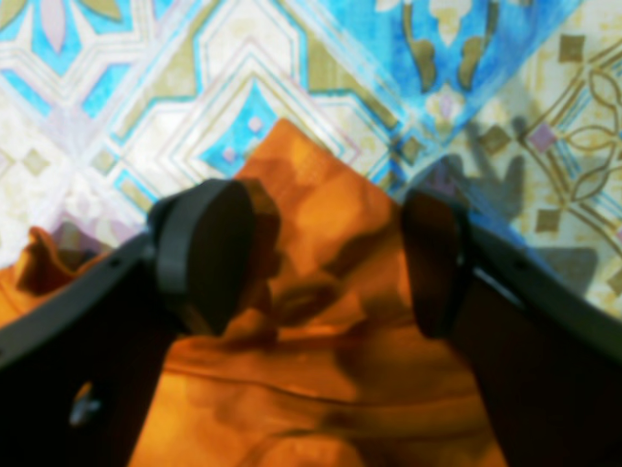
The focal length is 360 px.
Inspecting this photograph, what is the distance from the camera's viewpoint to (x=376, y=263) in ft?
0.354

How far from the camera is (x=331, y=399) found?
0.115 m

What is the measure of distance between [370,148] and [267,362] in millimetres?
77

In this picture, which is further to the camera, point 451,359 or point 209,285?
point 451,359

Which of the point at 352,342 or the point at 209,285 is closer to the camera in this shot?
the point at 209,285

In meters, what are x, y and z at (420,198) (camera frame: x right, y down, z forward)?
(0.030, -0.009, 0.095)

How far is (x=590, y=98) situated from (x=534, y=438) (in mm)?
102

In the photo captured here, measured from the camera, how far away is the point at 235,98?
0.116 m

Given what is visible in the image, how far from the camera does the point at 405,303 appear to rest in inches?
4.30

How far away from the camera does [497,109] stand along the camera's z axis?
0.365 feet

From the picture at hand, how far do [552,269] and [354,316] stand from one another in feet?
0.231

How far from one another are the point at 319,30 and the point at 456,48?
43mm

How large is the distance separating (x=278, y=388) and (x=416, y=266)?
6.0 centimetres

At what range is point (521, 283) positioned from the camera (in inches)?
2.69

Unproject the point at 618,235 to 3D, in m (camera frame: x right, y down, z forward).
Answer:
(0.103, 0.001, 0.116)

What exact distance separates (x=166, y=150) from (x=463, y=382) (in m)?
0.123

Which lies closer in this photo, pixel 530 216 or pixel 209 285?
pixel 209 285

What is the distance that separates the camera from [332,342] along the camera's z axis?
11.3 cm

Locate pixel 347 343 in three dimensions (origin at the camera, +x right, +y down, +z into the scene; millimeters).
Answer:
(12, 35, 112)

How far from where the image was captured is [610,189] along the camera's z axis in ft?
0.372

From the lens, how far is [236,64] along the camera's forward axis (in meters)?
0.115
